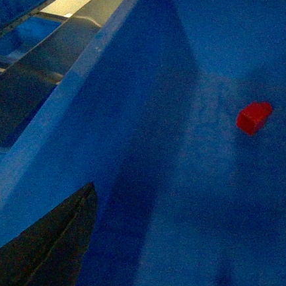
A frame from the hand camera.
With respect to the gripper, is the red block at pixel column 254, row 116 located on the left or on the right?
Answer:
right
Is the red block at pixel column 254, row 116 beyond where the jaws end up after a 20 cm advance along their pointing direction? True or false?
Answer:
true
